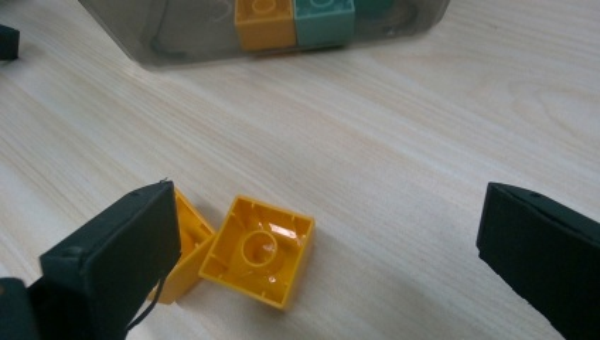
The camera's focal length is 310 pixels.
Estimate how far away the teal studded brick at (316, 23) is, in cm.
16.9
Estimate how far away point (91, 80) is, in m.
0.192
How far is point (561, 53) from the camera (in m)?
0.169
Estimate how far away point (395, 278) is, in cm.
12.0
